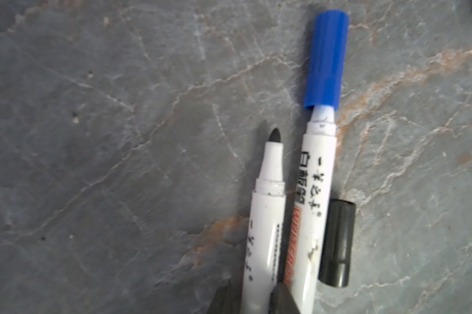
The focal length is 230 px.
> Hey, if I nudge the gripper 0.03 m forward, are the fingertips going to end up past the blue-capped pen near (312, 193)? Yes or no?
Yes
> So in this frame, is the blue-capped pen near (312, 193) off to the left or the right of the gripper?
Right
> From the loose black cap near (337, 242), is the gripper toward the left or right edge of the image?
Left
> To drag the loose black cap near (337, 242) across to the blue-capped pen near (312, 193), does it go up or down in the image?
Up
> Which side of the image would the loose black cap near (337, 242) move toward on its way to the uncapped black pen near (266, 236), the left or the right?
Left
